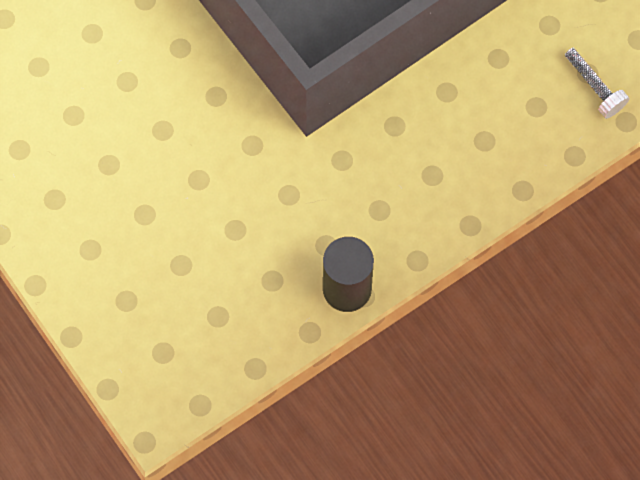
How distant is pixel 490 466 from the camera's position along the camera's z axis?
2.34m

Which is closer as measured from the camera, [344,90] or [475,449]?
[344,90]

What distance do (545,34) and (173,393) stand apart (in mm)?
324

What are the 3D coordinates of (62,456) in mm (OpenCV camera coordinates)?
(-235, 198, 2341)

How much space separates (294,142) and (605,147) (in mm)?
190

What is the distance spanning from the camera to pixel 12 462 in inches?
92.08

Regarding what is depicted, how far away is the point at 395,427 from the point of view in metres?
2.35

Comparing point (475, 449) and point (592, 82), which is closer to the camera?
point (592, 82)

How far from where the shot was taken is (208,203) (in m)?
1.55

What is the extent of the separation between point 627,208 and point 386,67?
90.8 centimetres

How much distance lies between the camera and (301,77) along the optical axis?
58.93 inches

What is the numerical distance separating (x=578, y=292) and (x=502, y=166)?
0.85 meters

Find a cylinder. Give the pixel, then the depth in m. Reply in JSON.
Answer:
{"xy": [347, 274], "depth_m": 1.480}

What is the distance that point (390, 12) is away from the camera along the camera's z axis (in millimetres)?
1590

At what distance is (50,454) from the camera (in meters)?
2.34

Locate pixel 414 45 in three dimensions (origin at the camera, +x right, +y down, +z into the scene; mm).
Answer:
(57, -118, 1553)

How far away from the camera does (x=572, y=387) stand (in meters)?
2.37
